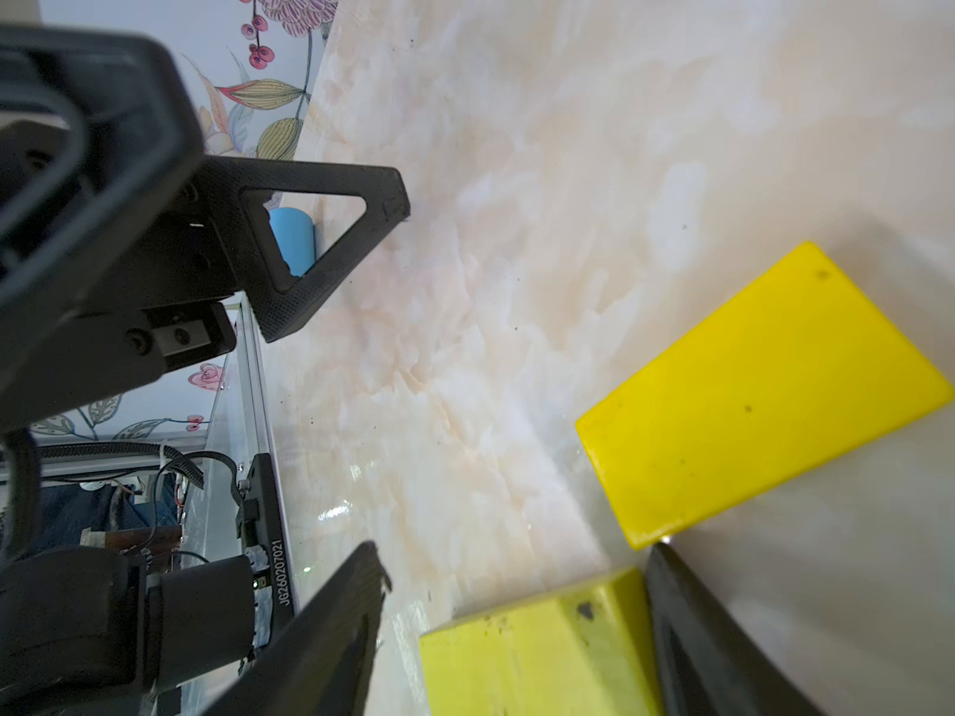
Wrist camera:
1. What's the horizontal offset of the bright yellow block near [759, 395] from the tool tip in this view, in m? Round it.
It comes to 0.04 m to the right.
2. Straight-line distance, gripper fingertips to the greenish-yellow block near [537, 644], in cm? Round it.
About 2 cm straight-line.
